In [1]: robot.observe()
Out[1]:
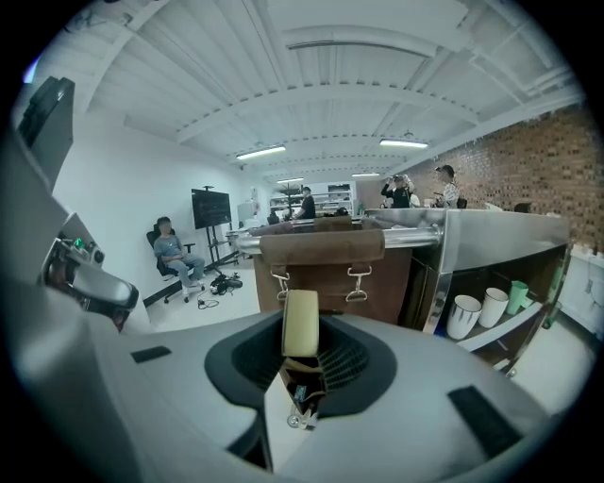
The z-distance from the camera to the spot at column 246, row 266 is 3.45 m.
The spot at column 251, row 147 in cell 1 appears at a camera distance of 3.37 m.
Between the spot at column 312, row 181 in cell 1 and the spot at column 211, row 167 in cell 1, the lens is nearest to the spot at column 211, row 167 in cell 1.
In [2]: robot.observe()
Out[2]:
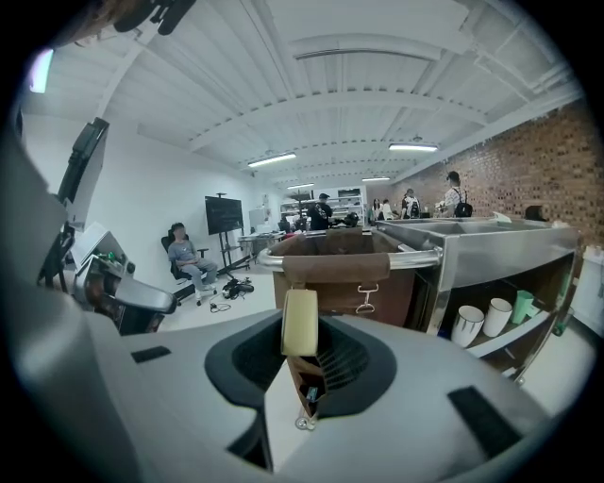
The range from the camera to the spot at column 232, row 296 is 2.39 m.
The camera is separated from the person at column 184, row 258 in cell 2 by 2.11 m.
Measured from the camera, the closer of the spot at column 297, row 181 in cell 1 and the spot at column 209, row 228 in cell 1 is the spot at column 209, row 228 in cell 1.
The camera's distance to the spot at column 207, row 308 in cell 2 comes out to 1.97 m.
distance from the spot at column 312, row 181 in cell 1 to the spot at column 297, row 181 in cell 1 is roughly 0.54 m
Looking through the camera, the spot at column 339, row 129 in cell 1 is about 2.73 m away.
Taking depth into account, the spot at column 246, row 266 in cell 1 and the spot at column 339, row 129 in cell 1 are 4.01 m apart.
